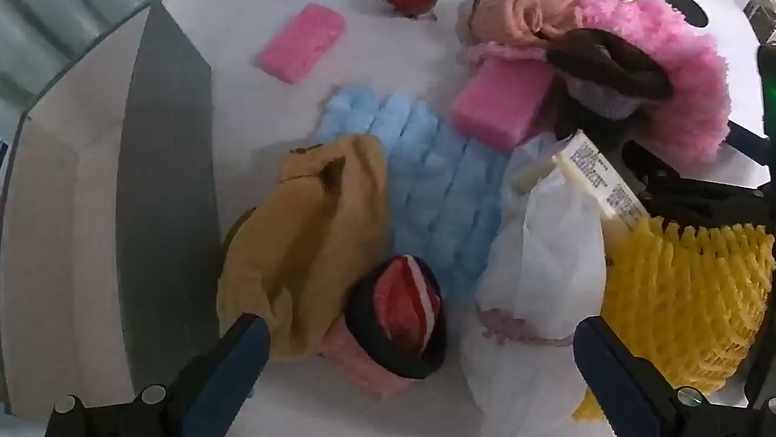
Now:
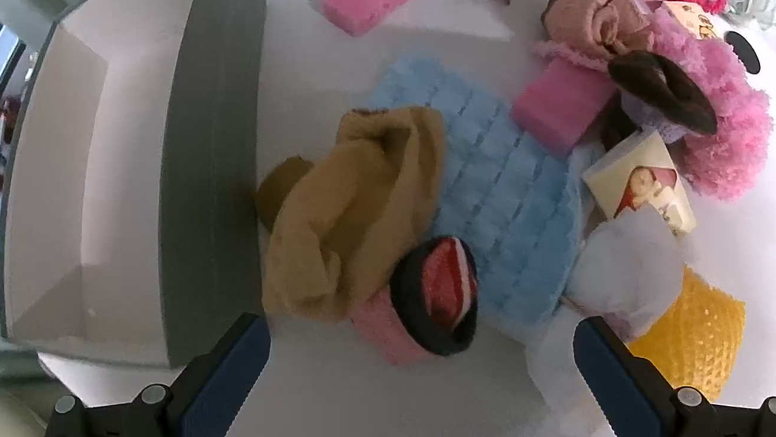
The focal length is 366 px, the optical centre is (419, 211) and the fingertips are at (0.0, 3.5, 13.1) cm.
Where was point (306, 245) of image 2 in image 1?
[250, 284]
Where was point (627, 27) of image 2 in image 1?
[551, 9]
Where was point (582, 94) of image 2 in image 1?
[521, 87]
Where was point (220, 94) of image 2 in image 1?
[173, 161]
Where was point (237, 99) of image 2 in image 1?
[191, 165]
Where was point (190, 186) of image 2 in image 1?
[155, 256]
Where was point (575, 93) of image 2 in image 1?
[513, 88]
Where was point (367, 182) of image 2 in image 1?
[311, 217]
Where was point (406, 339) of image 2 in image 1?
[374, 366]
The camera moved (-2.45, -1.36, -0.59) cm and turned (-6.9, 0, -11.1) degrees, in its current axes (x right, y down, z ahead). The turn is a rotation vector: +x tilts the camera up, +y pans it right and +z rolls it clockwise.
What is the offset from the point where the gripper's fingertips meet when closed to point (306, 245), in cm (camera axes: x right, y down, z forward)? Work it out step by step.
Match in image 1: (250, 284)
Lens distortion: too large to triangulate
Depth ≈ 14.0 cm
Right of the camera ≈ -4.5 cm
Down from the camera ≈ 1.3 cm
From the fingertips = (right, down, depth) - fingertips = (-4.5, 1.3, 14.0) - (0.0, 3.5, 13.1) = (-4.5, -2.2, 0.9) cm
Would the fingertips close on that exact spot? no
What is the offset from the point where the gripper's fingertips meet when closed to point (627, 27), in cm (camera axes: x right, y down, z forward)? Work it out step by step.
Match in image 1: (551, 9)
Lens distortion: too large to triangulate
Depth ≈ 18.4 cm
Right of the camera ≈ 13.2 cm
Down from the camera ≈ -11.7 cm
From the fingertips = (right, down, depth) - fingertips = (13.2, -11.7, 18.4) - (0.0, 3.5, 13.1) = (13.2, -15.2, 5.3) cm
Would the fingertips close on that exact spot? no
